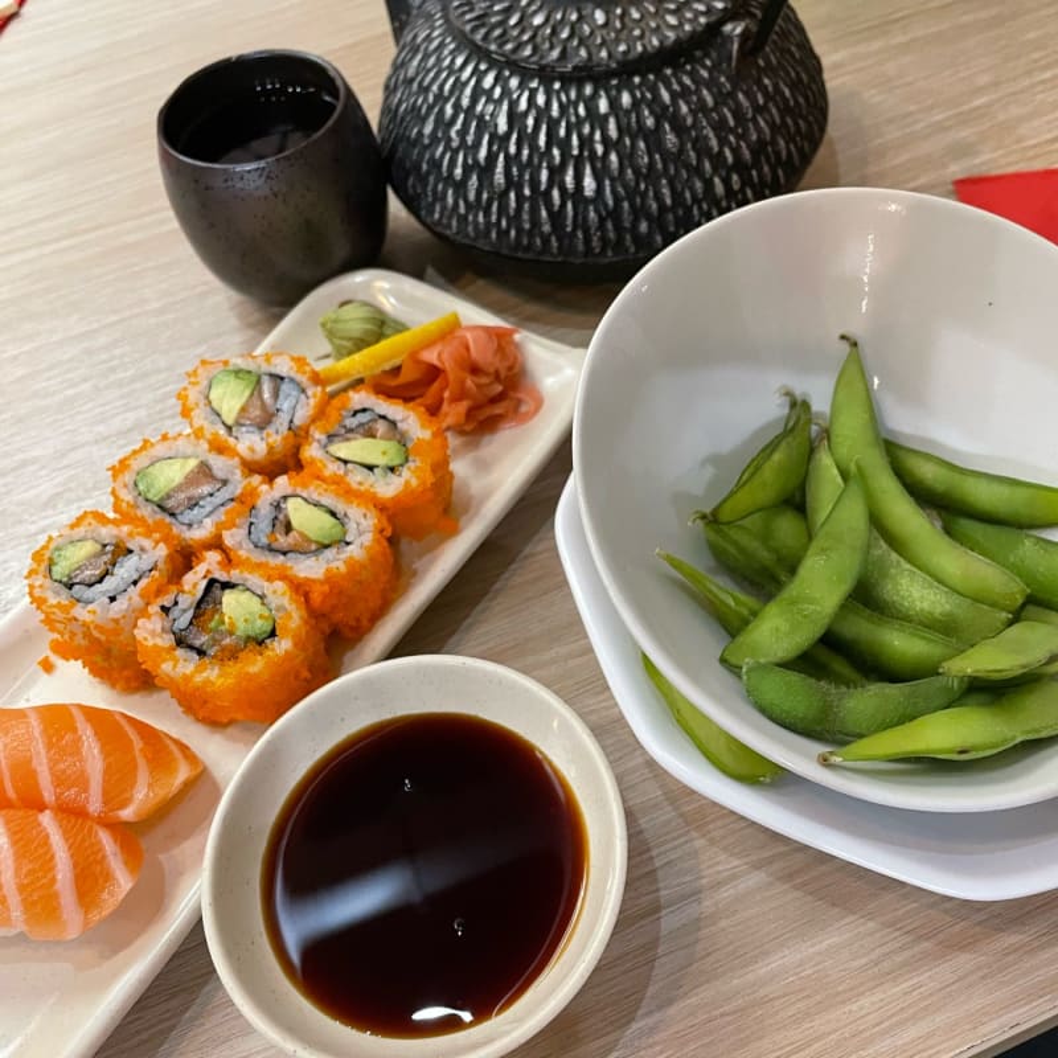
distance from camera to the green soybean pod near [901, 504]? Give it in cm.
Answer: Depth: 32.5 cm.
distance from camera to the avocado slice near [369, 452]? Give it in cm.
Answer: Depth: 38.5 cm.
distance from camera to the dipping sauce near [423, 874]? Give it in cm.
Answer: Depth: 32.2 cm.
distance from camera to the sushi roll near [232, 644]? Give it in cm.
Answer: Depth: 35.4 cm.
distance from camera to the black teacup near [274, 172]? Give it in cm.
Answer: Depth: 40.0 cm.
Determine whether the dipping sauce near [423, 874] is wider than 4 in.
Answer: no
